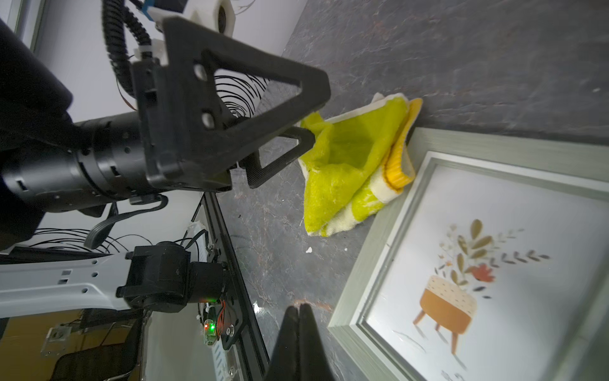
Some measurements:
Comparing pixel (74, 158) with pixel (422, 126), the nearer to the camera is pixel (74, 158).
Seen from the camera, pixel (404, 199) lies at a depth of 8 inches.
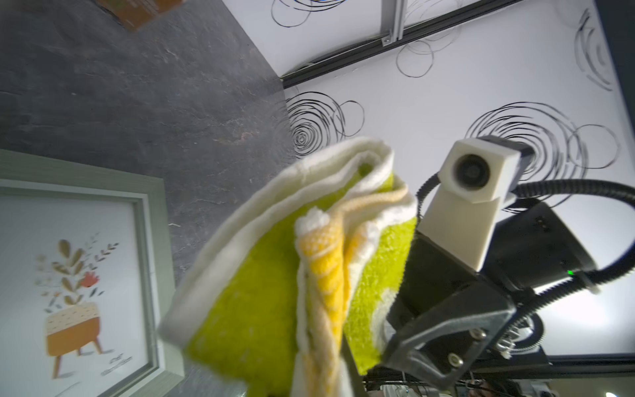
Comparing pixel (315, 14) with pixel (168, 110), the nearer to the camera is pixel (168, 110).
Seen from the camera, pixel (335, 28) lies at a depth of 27 inches.
